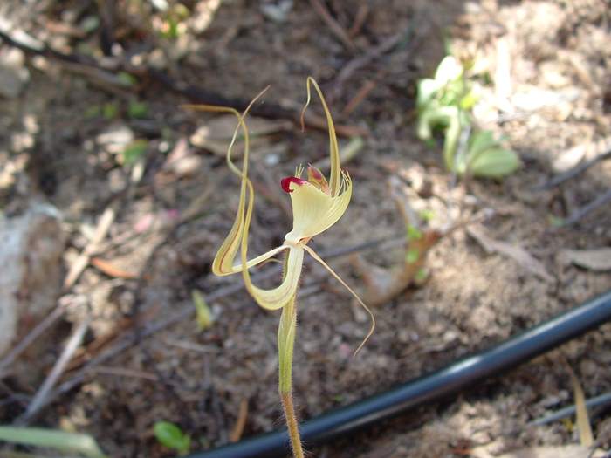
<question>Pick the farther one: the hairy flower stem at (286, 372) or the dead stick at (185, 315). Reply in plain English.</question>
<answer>Out of the hairy flower stem at (286, 372) and the dead stick at (185, 315), the one further from the camera is the dead stick.</answer>
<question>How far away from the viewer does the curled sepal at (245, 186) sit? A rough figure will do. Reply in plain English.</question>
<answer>Relative to the camera, the curled sepal at (245, 186) sits at a depth of 23 cm.</answer>
